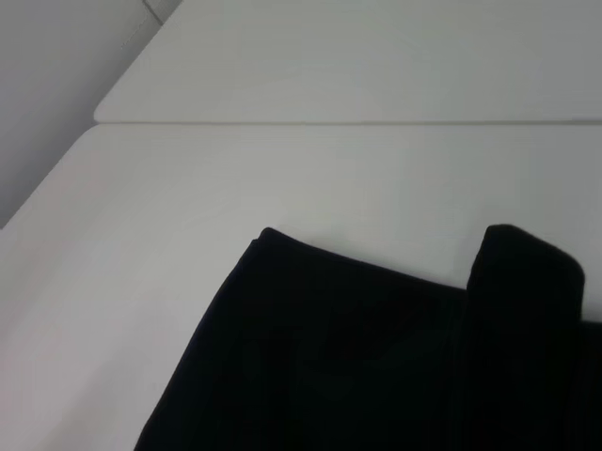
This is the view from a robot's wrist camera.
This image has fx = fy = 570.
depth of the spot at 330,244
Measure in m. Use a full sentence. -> The camera is separated from the spot at 330,244 by 0.359 meters.
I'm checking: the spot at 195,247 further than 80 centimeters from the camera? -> no
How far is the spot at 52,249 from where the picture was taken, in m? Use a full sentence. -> Measured from the camera, the spot at 52,249 is 0.539 meters away.
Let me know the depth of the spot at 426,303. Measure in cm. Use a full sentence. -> The estimated depth of the spot at 426,303 from the camera is 29.0 centimeters.
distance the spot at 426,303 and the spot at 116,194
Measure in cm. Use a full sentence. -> Measured point to point, the spot at 426,303 and the spot at 116,194 are 35.6 centimeters apart.
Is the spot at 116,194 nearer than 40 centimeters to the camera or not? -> no
